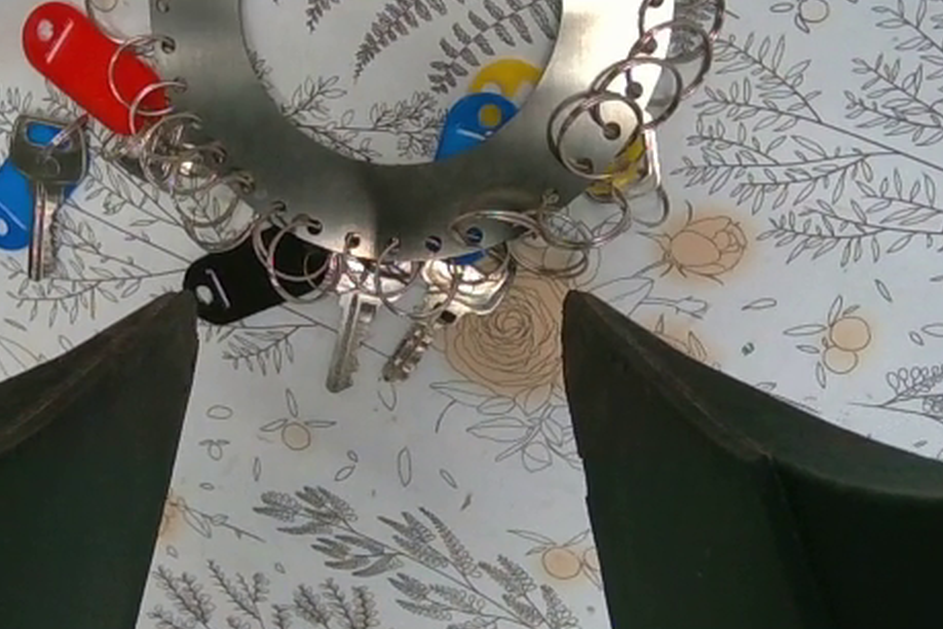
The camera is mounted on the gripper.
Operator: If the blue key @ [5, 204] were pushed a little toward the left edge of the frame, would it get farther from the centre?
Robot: yes
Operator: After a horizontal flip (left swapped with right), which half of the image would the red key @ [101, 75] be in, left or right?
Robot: right
